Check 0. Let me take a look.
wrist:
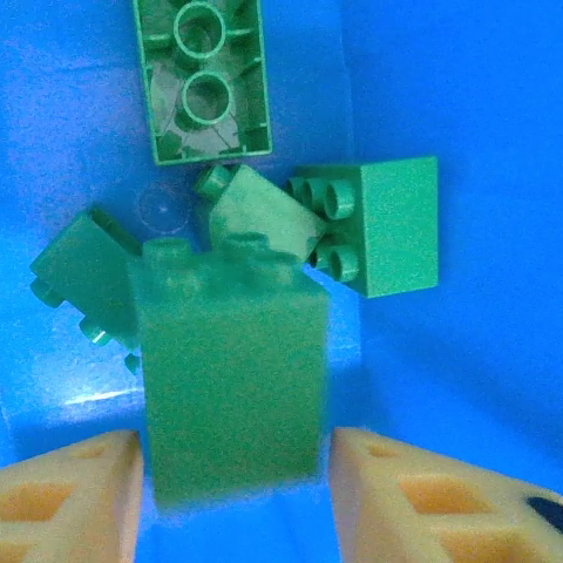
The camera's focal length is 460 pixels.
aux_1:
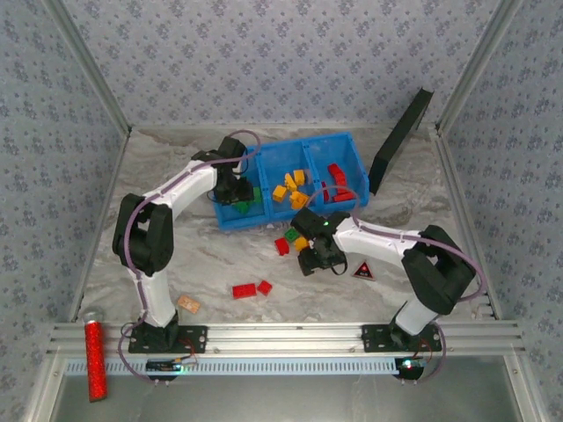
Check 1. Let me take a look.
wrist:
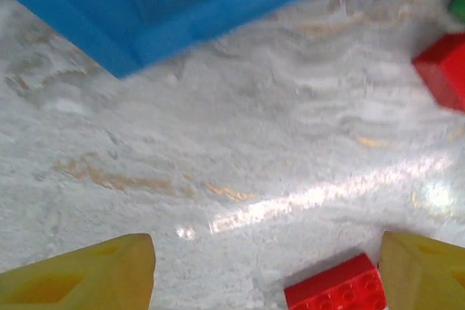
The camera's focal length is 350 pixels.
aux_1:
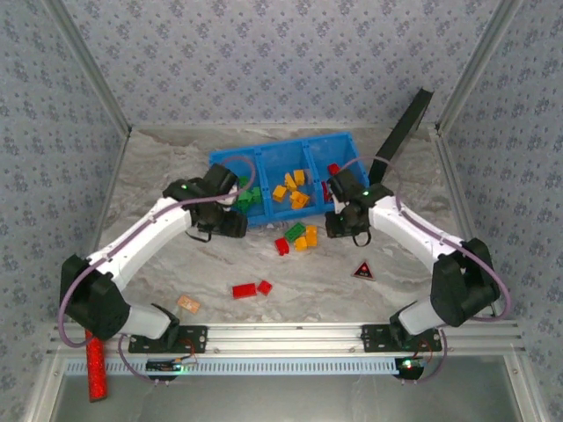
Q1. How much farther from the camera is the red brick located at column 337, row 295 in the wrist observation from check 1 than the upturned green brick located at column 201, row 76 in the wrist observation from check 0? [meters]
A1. 0.12 meters

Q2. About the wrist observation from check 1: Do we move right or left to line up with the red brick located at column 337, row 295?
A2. right

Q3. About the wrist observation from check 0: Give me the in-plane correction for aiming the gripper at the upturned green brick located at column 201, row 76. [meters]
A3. left by 0.01 meters, up by 0.07 meters

